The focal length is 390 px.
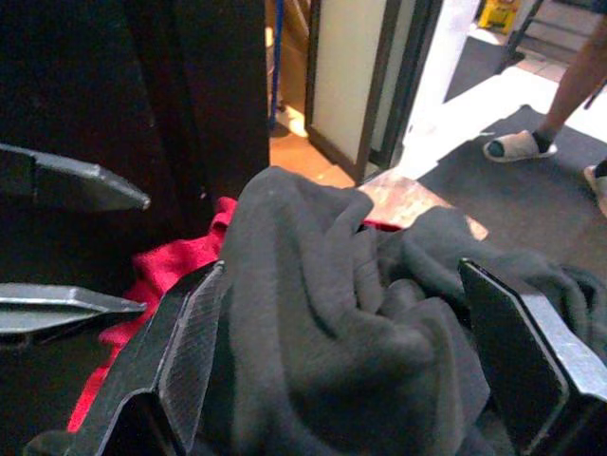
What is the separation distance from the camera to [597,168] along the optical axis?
1084 mm

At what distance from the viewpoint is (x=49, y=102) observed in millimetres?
255

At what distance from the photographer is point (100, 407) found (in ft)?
0.215

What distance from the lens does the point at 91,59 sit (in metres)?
0.260

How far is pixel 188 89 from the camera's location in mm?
329

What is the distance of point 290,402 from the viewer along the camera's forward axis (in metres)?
0.124

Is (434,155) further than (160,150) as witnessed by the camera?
Yes

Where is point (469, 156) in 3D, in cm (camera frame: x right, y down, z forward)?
(50.3, -20.3, 116.0)

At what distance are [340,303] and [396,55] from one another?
35.26 inches

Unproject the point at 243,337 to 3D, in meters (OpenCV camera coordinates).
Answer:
(-0.022, 0.040, 0.135)

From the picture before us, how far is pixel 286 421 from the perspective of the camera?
0.124 m

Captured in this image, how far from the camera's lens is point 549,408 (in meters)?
0.070

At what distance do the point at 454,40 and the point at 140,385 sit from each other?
1.117 metres

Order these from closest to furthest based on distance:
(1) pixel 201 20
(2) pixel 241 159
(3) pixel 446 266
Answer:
(3) pixel 446 266 < (1) pixel 201 20 < (2) pixel 241 159

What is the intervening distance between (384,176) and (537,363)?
1.043m

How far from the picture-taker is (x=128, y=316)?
141mm

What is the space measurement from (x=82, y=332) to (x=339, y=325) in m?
0.093

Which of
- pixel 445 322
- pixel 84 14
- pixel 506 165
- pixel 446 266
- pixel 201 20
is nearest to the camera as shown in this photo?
pixel 445 322

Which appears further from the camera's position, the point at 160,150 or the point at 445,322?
the point at 160,150

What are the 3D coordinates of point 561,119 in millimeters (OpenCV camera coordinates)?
(732, -295, 1082)

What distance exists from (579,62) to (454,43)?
33.2cm

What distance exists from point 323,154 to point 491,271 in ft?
3.543

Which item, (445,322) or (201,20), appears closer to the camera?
(445,322)
